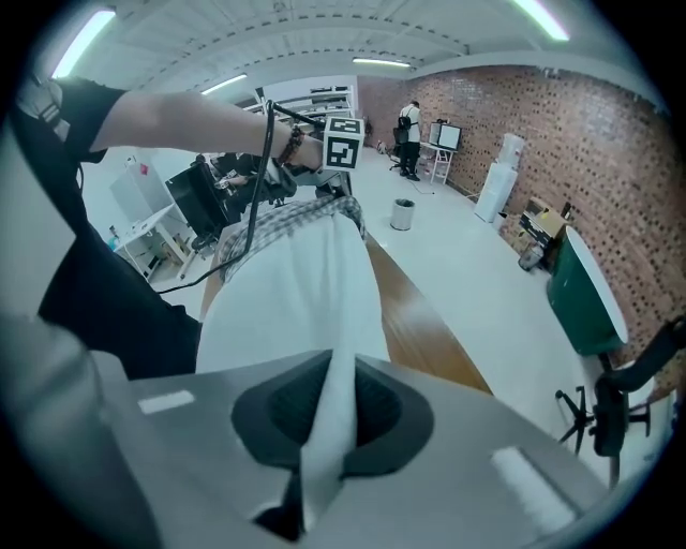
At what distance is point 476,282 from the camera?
130.0 centimetres

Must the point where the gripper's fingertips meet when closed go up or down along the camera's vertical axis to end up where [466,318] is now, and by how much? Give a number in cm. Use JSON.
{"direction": "down", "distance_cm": 32.2}

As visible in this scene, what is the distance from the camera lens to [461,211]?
7.096 feet

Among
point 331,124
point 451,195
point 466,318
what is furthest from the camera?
point 451,195

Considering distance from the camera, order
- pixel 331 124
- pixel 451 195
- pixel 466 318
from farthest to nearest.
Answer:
1. pixel 451 195
2. pixel 466 318
3. pixel 331 124

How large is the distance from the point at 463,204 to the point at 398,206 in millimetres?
1645

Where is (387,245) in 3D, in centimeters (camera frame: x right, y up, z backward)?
(46.4, 28.4, -170.4)

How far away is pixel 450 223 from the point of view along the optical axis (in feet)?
6.416

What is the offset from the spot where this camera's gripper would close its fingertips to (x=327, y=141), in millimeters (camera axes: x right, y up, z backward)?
(-21, 273, -125)

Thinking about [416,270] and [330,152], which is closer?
[330,152]

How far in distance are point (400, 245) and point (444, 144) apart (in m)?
2.582

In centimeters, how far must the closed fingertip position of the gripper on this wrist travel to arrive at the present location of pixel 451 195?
350.0

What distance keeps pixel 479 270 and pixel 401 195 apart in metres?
1.772

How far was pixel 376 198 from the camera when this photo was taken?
8.160ft

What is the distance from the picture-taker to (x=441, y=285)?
131.1 cm

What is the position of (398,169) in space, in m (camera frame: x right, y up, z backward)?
(1.331, 2.507, -3.534)

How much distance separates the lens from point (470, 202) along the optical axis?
94.28 inches

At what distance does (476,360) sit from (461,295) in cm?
56.2

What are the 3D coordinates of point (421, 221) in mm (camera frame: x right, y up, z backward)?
(1030, 666, -1997)

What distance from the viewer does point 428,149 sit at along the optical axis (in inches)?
112.40

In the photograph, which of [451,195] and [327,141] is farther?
[451,195]

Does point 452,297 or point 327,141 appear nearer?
point 327,141

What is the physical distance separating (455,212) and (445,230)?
2.005 feet

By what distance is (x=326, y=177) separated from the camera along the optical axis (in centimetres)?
29.3

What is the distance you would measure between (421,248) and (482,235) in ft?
3.467

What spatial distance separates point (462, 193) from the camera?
2621mm
